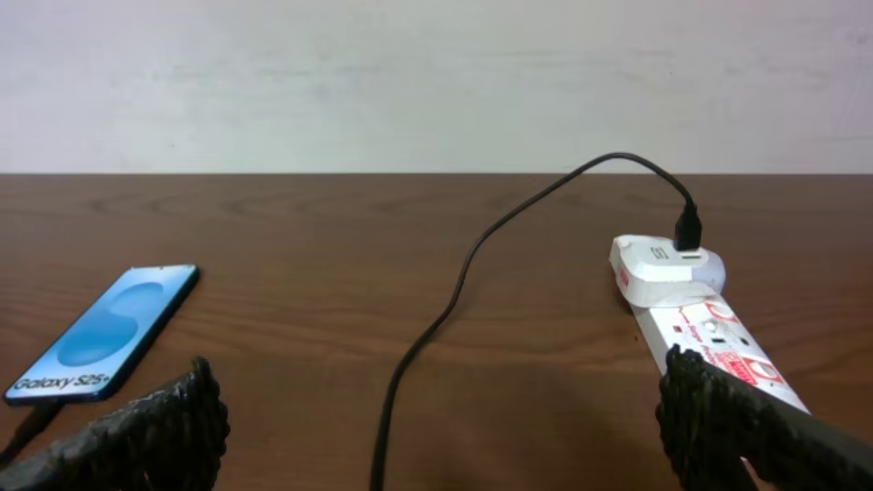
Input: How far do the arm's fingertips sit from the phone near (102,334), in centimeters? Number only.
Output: 36.9
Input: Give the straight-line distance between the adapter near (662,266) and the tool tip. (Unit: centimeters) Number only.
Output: 27.2
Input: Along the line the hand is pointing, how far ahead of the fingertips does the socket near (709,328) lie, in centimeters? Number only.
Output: 17.8
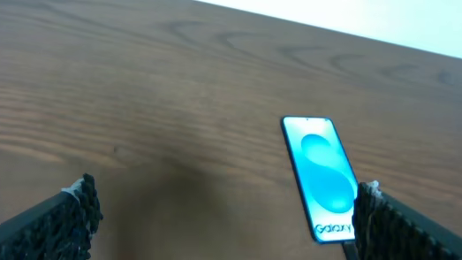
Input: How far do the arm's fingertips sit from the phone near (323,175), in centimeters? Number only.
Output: 26.6
